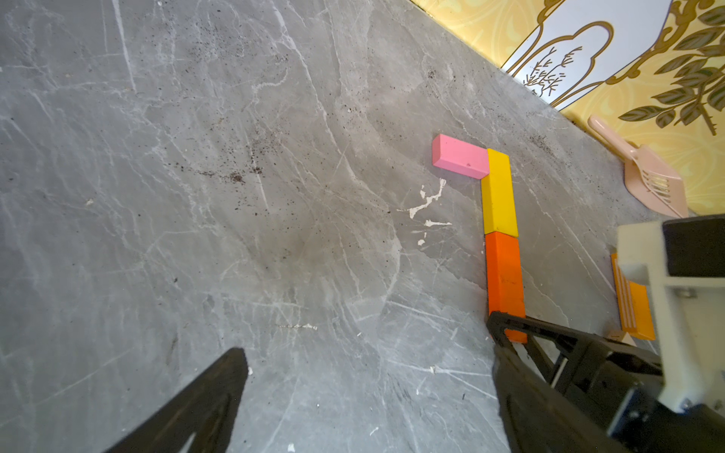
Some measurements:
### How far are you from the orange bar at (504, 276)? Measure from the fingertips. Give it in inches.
7.2

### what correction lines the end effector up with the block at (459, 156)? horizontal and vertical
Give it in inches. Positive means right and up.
[3.8, 1.0]

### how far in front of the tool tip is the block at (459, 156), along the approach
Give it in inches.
7.6

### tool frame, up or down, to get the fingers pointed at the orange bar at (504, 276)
down

